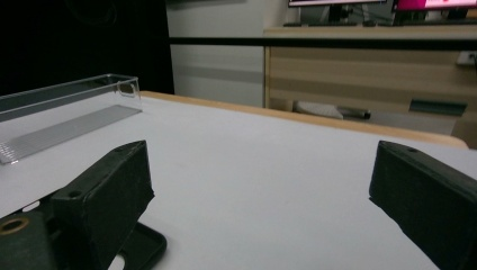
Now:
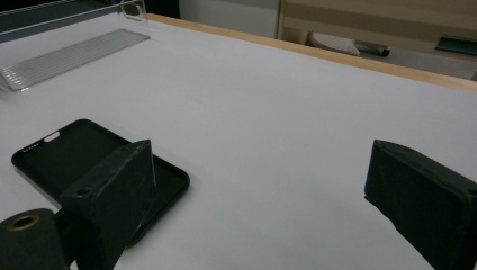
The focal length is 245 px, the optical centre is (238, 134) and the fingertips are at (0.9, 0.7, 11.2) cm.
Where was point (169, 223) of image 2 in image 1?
out of view
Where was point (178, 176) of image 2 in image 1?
[154, 239]
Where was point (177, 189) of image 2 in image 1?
[152, 253]
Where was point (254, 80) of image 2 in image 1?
[238, 144]
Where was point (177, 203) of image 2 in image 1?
[152, 267]
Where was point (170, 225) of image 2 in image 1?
out of view
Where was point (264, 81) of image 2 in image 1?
[247, 144]
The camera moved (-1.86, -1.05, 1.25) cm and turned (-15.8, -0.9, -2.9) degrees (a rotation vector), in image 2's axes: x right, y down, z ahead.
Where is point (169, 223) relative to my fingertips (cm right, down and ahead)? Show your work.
In image 1: out of view, so can't triangulate
Estimated depth: about 18.8 cm
Right of the camera = (x - centre x) * depth / focal length = (169 - 238) * 18.8 / 245 = -5.3 cm
Down from the camera = (y - centre y) * depth / focal length = (223 - 134) * 18.8 / 245 = 6.8 cm
From the fingertips = (right, down, depth) - fingertips = (-5.3, 6.8, 18.8) - (0.9, 0.7, 11.2) = (-6.2, 6.1, 7.6) cm
If I closed now, would that point be between the fingertips? no
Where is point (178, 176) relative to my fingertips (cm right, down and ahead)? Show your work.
In image 1: (154, 239)
Lens distortion: small
Corrected for the turn = (154, 239) rotated by (15.8, 0.9, 2.9) degrees = (161, 162)
Shift in x = 161 - 178 = -17 px
Pixels from centre = 161 - 238 = -77 px
Depth = (focal length * move right - pixels from centre * move ahead) / shift = (245 * (-1.86) - (-77) * 1.25) / (-17) = (-455.7 - (-96.25)) / (-17) = -359.45 / (-17) = 21.1 cm
Right of the camera = (x - centre x) * depth / focal length = (178 - 238) * 21.1 / 245 = -5.2 cm
Down from the camera = (y - centre y) * depth / focal length = (176 - 134) * 21.1 / 245 = 3.6 cm
From the fingertips = (right, down, depth) - fingertips = (-5.2, 3.6, 21.1) - (0.9, 0.7, 11.2) = (-6.1, 2.9, 9.9) cm
If I closed now, would that point be between the fingertips? no
